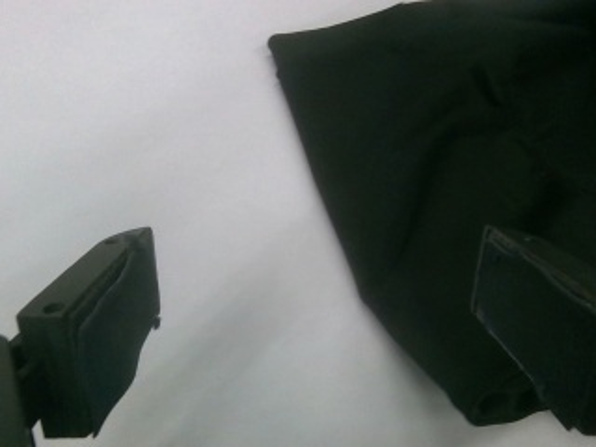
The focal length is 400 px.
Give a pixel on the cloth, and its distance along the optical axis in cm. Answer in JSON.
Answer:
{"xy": [477, 159], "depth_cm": 20.8}

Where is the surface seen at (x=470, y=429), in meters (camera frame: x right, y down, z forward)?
(0.060, 0.072, 0.145)

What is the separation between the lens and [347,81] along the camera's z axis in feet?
0.695

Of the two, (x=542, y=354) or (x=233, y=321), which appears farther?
(x=233, y=321)

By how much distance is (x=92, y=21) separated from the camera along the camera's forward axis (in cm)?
21.3

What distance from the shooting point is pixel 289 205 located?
17.6 centimetres

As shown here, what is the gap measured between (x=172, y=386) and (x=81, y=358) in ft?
0.259

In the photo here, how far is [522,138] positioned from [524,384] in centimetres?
13.4

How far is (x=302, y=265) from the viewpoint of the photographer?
16.4cm

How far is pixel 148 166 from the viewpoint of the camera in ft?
0.571

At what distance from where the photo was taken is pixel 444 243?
18.0 centimetres

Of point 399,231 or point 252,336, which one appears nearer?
point 252,336

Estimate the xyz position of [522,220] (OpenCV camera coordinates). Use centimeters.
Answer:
(10.5, -0.1, 19.5)

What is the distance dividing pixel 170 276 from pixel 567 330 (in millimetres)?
125

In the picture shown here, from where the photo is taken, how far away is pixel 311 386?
14.2 centimetres

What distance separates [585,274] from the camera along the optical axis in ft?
0.250

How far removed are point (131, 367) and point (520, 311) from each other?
0.260ft

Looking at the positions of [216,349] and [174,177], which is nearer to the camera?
[216,349]
